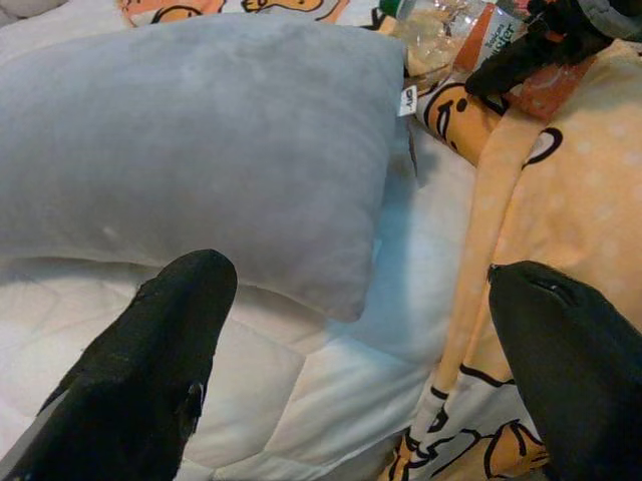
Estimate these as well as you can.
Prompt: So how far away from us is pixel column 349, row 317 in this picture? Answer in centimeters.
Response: Around 23.5 centimeters.

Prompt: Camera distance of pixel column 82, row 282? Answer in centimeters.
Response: It's roughly 37.8 centimeters from the lens.

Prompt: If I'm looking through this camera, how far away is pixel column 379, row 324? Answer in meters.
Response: Close to 0.322 meters.

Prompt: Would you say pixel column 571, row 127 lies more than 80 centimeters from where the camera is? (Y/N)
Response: N.

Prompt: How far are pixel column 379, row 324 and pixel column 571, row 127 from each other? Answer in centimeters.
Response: It comes to 21.9 centimeters.

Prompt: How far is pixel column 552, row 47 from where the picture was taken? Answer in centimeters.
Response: Somewhere near 29.6 centimeters.

